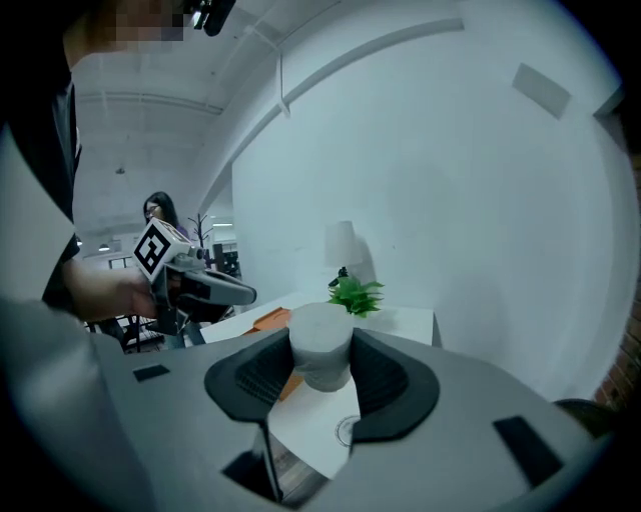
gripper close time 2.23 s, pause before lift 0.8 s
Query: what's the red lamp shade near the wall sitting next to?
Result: the lamp shade is actually white, and it's next to a green leafy plant.
Query: What is the depth value of pixel column 231, row 254? Give it in centimeters.
Result: 477.4 cm
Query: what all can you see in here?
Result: there's a pale round object between black gripper jaws, a lamp, a green plant, a white table, an orange item, a cube with a black and white marker, and a couple of people.
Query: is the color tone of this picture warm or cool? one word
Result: cool
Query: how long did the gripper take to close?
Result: 2.23 s
Query: Which of the white cylinder at column 322, row 359 and pixel column 383, row 320 is at the front, depth-wise?
Result: the white cylinder at column 322, row 359
